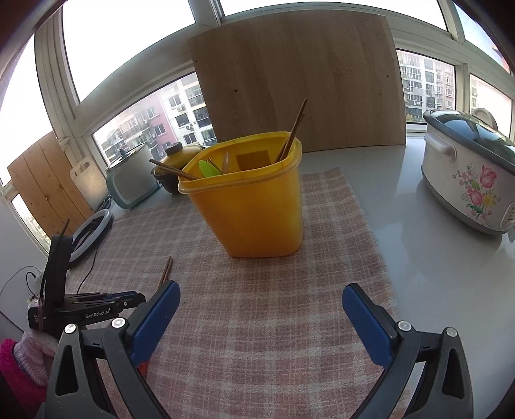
<question>Do you know how wide the yellow bin seen at <251, 207> is? (Unit: inches) Roughly is fine.</question>
<answer>5 in.</answer>
<question>ok so the wooden board seen at <258, 67> and the yellow bin seen at <251, 207>, which one is further away from the camera in this shot</question>
<answer>The wooden board.</answer>
<question>Distance, the wooden board seen at <258, 67> to the yellow bin seen at <251, 207>? (Unit: inches) Roughly is fine.</question>
<answer>16 in.</answer>
